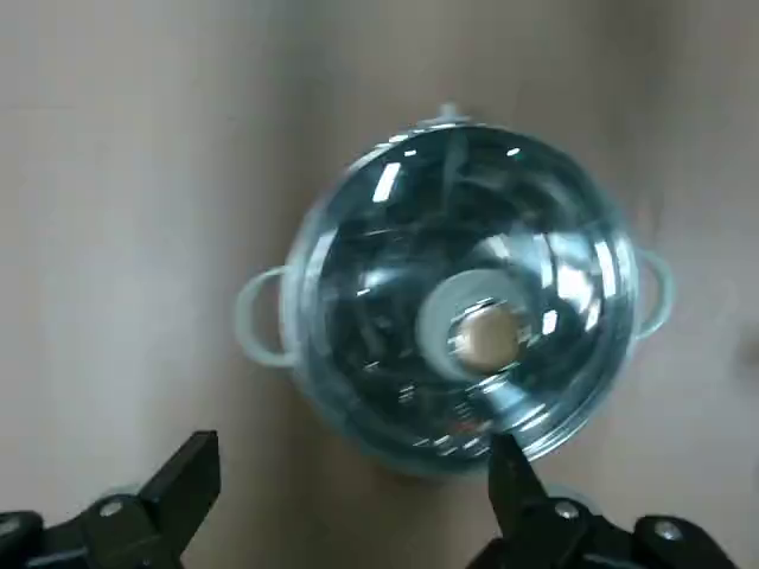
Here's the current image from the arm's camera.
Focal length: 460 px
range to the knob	0.243 m
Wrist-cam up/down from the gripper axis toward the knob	up
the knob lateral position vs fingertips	right: 0.060 m
